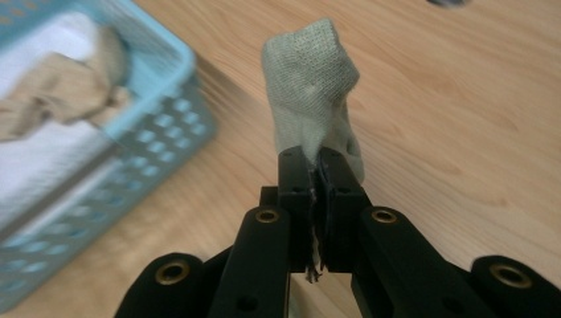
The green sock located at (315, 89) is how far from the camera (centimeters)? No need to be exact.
8
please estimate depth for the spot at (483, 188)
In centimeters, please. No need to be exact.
20
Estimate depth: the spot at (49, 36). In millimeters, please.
306
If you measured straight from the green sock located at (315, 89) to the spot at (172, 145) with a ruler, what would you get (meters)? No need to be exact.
0.15
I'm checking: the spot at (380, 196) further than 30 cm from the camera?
No.
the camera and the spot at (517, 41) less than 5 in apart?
No.
